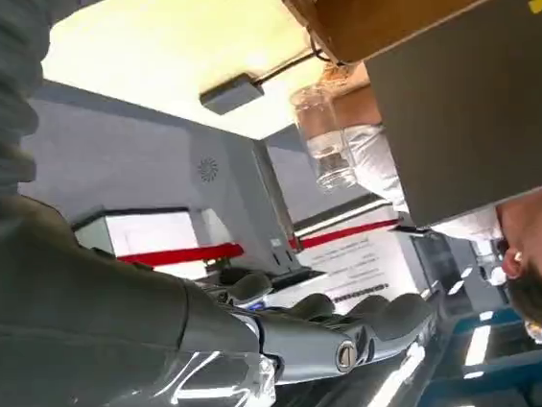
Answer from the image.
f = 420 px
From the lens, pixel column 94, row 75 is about 16.9 inches away.
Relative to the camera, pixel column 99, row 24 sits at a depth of 14.4 inches.
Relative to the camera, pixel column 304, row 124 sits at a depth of 23.7 inches.
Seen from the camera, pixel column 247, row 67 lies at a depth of 19.7 inches.
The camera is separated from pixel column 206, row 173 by 63.8 inches.
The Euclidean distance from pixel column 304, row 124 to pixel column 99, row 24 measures 12.1 inches.
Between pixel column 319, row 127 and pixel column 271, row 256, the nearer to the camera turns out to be pixel column 319, row 127.
